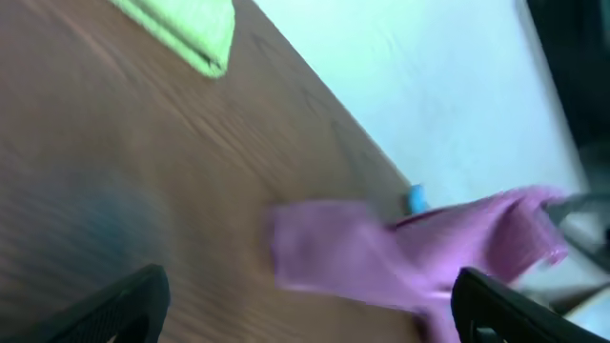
pixel <132, 228> distance to camera - 216 mm
true distance pixel <132, 228> to pixel <112, 75> - 130 mm
pixel <170, 148> camera range - 269 mm
